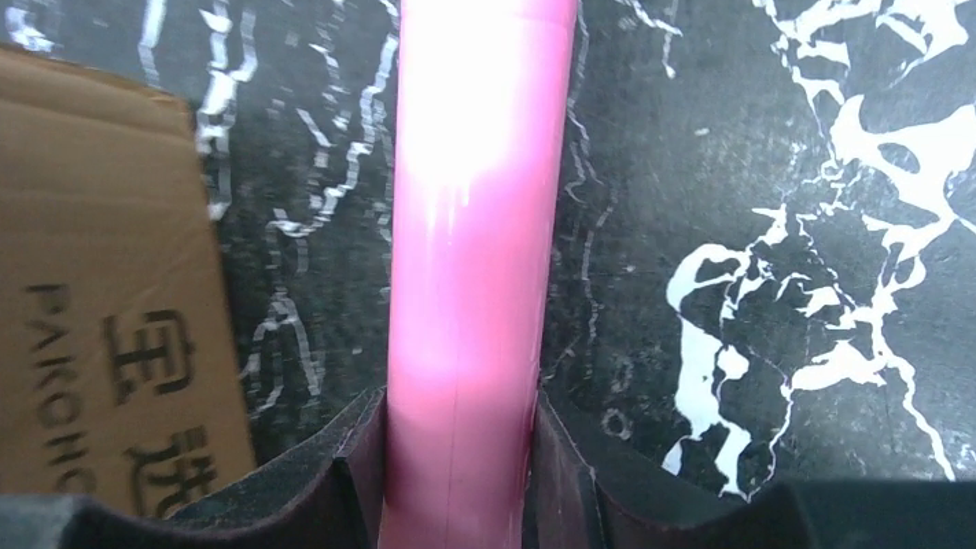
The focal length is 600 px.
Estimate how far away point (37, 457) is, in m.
0.160
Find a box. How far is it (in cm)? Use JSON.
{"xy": [62, 364], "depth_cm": 17.0}
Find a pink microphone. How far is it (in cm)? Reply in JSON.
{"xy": [486, 36], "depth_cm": 10.3}
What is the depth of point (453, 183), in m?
0.109
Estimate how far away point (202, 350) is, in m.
0.220
